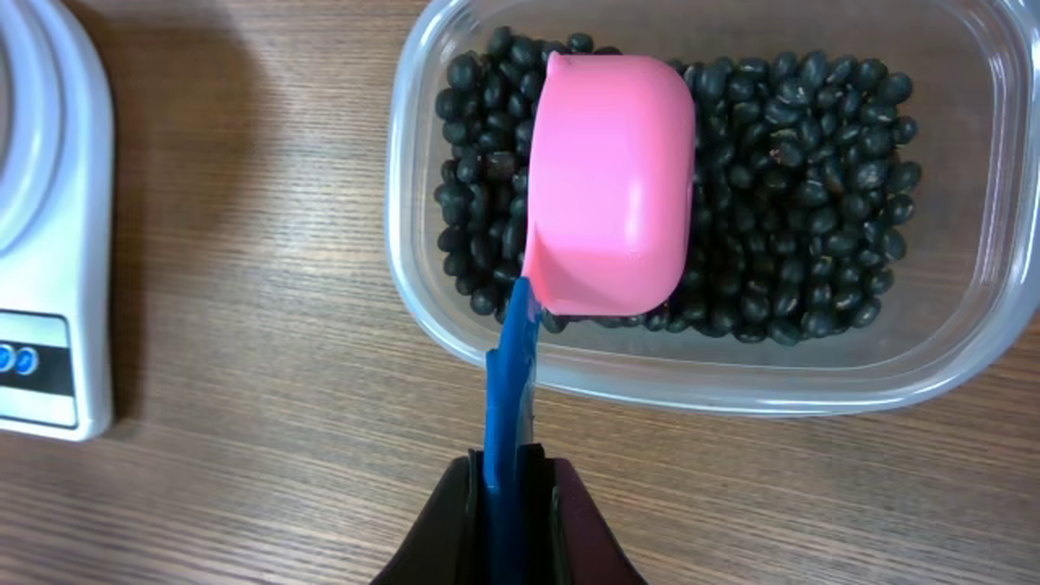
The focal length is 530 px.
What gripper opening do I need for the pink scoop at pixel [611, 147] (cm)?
3.9 centimeters.
